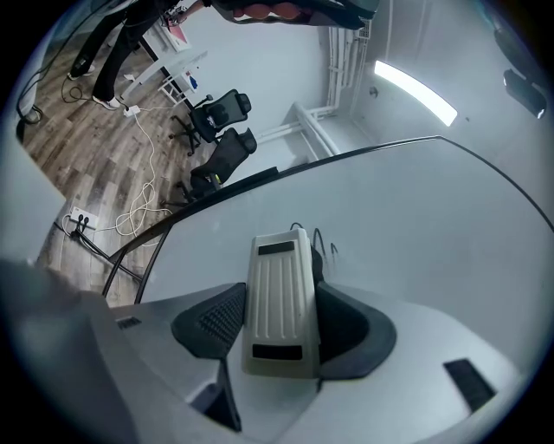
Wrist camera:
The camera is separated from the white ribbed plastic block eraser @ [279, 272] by ninety-two millimetres.
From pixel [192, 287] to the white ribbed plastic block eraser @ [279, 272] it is one hundred forty millimetres.
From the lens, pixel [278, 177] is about two hundred sixty-nine millimetres away.
